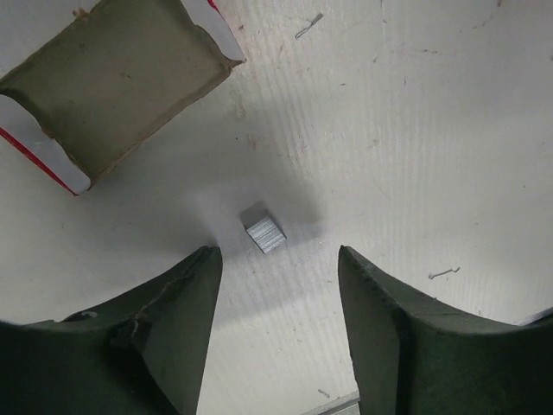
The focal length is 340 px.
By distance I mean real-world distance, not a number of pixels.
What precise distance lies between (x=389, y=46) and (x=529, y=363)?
4.97 inches

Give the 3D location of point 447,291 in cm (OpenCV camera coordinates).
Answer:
(10.5, 5.0, 20.8)

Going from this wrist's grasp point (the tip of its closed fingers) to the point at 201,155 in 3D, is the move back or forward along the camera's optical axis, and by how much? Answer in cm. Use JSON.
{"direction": "back", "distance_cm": 1.8}

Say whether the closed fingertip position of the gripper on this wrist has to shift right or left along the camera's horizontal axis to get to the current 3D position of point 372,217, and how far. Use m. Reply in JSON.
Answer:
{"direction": "right", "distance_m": 0.047}

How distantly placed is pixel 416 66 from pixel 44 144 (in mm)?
141

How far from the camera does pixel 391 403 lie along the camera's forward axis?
0.243ft

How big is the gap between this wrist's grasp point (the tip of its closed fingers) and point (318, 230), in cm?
2.5

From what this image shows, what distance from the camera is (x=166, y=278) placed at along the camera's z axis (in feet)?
0.333

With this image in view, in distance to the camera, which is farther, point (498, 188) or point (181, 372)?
point (498, 188)

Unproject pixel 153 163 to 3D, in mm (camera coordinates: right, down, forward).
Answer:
(-47, -18, 128)

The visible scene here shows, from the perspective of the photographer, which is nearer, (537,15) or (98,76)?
(98,76)

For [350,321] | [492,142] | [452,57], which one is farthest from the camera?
[492,142]

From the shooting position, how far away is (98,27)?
0.104 meters

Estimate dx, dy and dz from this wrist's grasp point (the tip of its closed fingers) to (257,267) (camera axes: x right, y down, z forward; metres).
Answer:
(-0.009, 0.009, 0.013)

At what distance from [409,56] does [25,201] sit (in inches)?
6.19

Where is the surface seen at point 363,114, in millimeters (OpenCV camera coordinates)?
(36, -40, 142)

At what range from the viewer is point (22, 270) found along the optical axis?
13.3cm

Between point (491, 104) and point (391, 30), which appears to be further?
point (491, 104)

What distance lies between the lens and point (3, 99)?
99mm

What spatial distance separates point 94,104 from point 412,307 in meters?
0.116

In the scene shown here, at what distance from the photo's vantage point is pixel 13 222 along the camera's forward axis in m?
0.124

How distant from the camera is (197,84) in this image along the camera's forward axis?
4.70 inches

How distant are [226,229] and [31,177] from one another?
74 millimetres

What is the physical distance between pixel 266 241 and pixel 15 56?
110mm

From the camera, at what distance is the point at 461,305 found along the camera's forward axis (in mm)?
219

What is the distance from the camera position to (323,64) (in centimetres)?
12.8

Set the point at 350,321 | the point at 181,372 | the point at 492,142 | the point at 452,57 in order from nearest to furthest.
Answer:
the point at 181,372 → the point at 350,321 → the point at 452,57 → the point at 492,142
